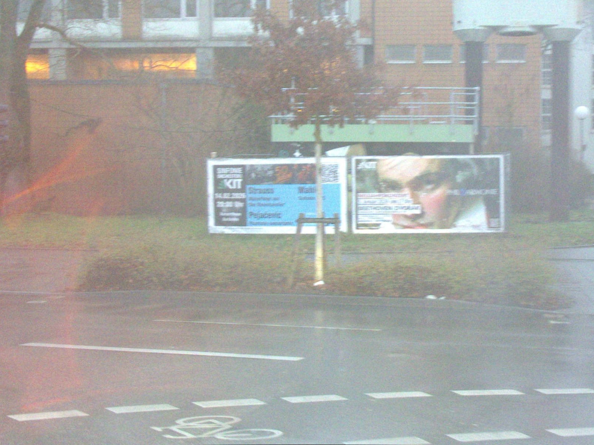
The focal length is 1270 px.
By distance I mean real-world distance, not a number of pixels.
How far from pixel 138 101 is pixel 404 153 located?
1723cm

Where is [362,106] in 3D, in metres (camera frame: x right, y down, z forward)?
(1.02, -1.80, 19.82)

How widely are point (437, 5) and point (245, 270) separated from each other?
3871 cm

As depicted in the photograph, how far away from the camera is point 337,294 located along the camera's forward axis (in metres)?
19.2

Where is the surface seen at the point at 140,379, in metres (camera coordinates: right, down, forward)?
(-1.35, 1.35, 10.98)

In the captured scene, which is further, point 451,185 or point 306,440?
point 451,185

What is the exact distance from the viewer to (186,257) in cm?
2011

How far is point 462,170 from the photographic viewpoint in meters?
28.6

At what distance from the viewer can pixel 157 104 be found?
44.6 meters

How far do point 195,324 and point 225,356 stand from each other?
7281 millimetres

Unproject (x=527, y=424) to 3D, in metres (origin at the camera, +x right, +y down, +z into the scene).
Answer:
(1.64, 1.43, 9.05)

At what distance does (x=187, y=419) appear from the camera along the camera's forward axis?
29.9ft

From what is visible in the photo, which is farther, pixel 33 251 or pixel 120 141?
pixel 120 141

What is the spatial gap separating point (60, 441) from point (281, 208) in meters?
21.2

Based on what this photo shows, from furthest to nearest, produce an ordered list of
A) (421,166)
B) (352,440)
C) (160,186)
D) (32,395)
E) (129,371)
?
(160,186), (421,166), (129,371), (32,395), (352,440)

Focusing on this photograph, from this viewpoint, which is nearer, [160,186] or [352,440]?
[352,440]

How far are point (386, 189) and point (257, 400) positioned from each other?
19.0 m

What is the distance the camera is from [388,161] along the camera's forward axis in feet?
93.9

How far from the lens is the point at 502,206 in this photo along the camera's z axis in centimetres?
2875

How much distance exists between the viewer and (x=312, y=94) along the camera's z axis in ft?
62.5

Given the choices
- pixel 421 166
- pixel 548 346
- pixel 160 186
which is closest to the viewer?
pixel 548 346

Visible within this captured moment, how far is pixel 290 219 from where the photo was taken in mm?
29287

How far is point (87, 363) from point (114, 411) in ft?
9.38
